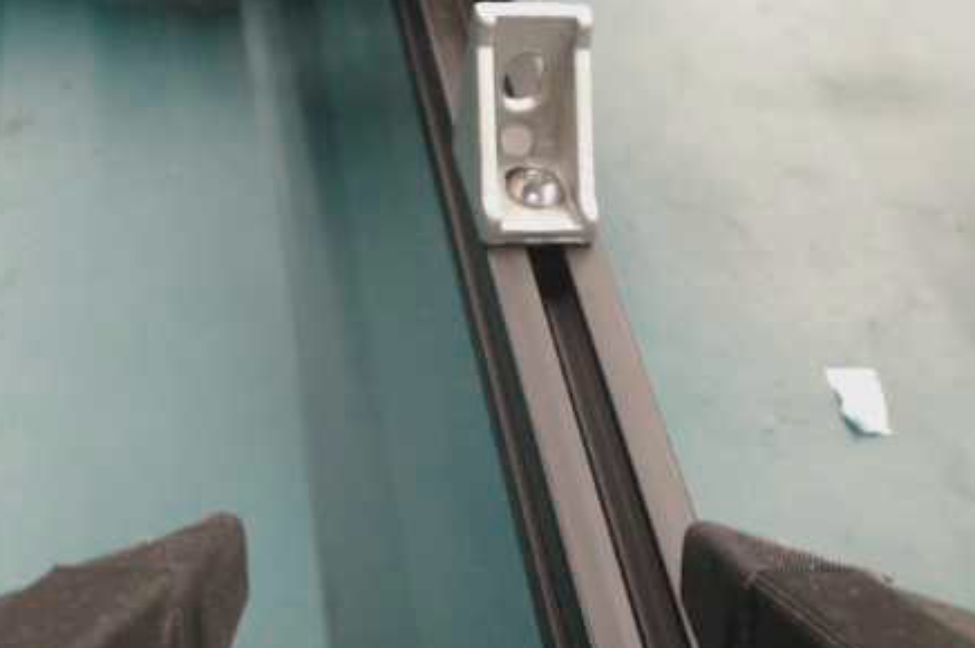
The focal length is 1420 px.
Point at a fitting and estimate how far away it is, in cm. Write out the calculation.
Position in the image: (535, 121)
Opposite edges: (456, 125), (590, 120)
Apparent span = √((590 - 456)² + (125 - 120)²) = 134 px
Actual span ≈ 2.3 cm
Distance = focal length × actual span / apparent span = 1420 × 2.3 / 134 = 24.4 cm
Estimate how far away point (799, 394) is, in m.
0.270
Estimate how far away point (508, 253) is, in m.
0.227
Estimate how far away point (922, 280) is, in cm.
29.9
